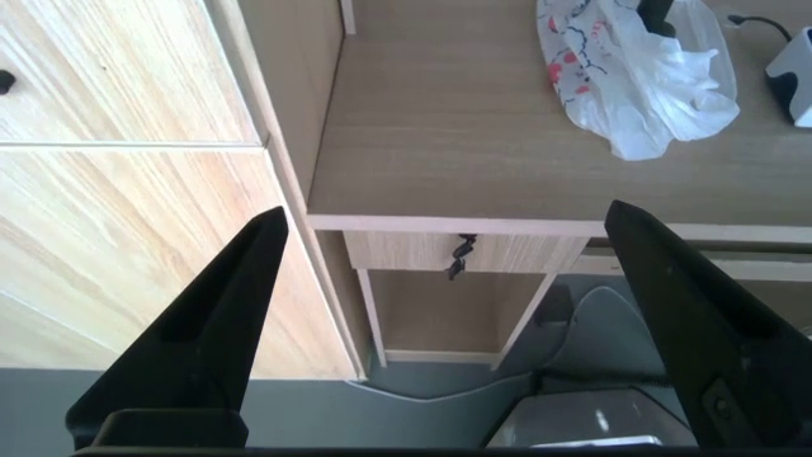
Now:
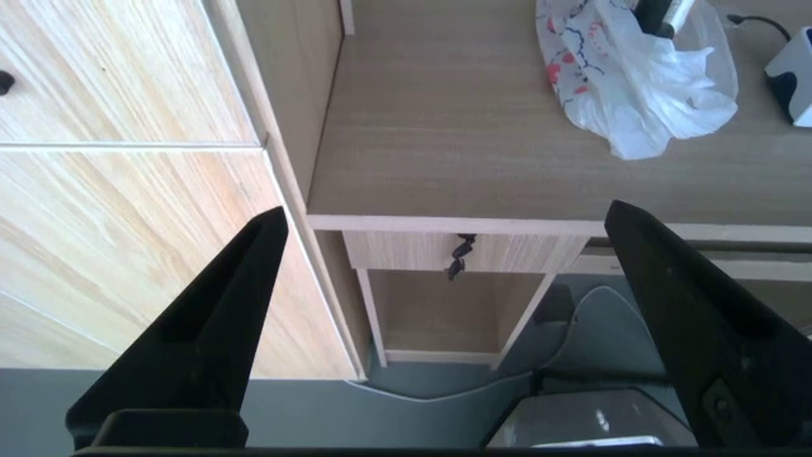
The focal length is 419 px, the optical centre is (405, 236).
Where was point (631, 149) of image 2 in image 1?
[632, 150]
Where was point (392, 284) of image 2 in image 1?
[393, 285]
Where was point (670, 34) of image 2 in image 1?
[673, 35]
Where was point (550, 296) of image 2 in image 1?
[550, 296]
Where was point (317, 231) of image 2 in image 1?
[318, 231]
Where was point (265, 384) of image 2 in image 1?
[266, 384]
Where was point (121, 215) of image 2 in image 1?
[121, 214]
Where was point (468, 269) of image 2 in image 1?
[469, 269]
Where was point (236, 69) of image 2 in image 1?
[238, 68]
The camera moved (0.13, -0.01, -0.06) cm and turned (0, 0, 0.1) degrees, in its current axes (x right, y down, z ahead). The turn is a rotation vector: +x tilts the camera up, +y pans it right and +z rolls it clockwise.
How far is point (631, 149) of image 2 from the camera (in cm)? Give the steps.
Match in image 1: (632, 150)
Lens distortion: small
With the camera's turn undone = (632, 150) rotated by (0, 0, -0.1) degrees = (632, 150)
Shift in x = 632 − 631 = 1 px, too small to triangulate
Depth by eye ≈ 45.7 cm
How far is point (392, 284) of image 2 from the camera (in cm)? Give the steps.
Match in image 1: (393, 285)
Lens distortion: small
With the camera's turn undone = (393, 285) rotated by (0, 0, -0.1) degrees = (393, 285)
Shift in x = 393 − 392 = 1 px, too small to triangulate
Depth by eye ≈ 103.4 cm
